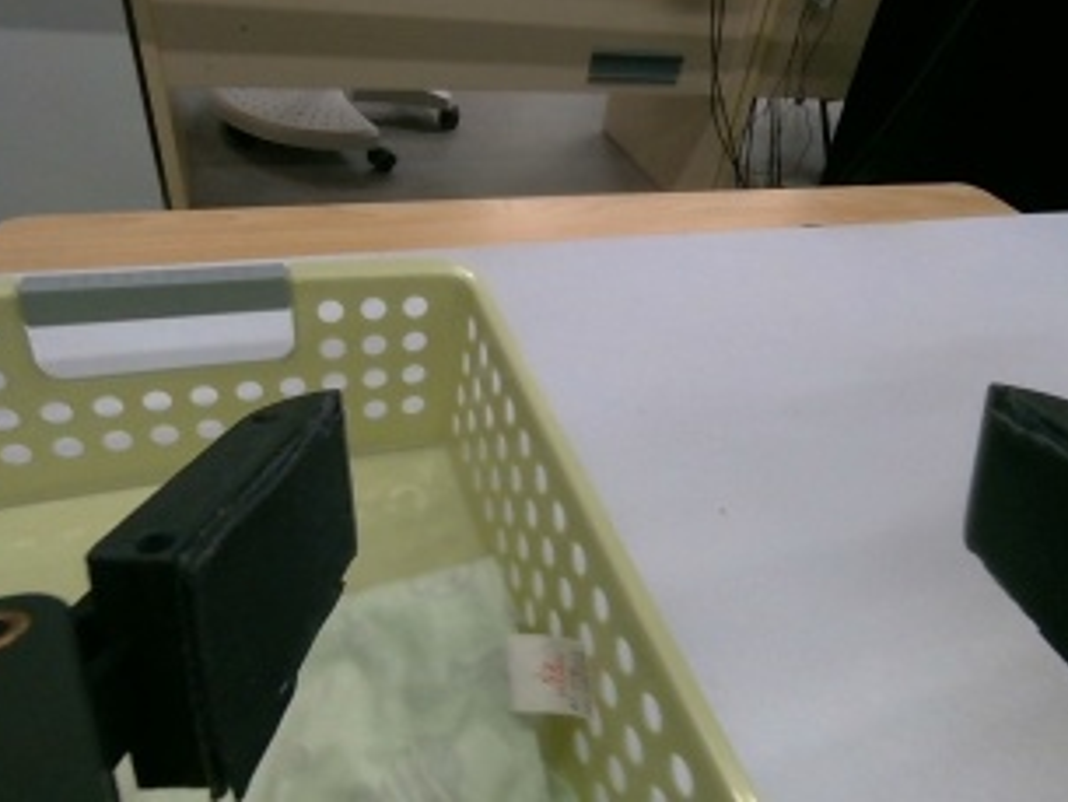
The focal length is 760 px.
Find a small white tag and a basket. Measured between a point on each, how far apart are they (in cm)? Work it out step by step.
Small white tag: pixel (544, 660), depth ~ 21.2 cm
Basket: pixel (8, 446), depth ~ 25.3 cm
Gap across the image ~ 19.0 cm
Depth gap = 25.3 - 21.2 = 4.1 cm
Distance = sqrt(gap across the image**2 + depth gap**2) = sqrt(19.0**2 + 4.1**2) = 19.4 cm
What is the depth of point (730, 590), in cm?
29.0
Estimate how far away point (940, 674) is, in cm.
27.6
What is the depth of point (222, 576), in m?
0.066
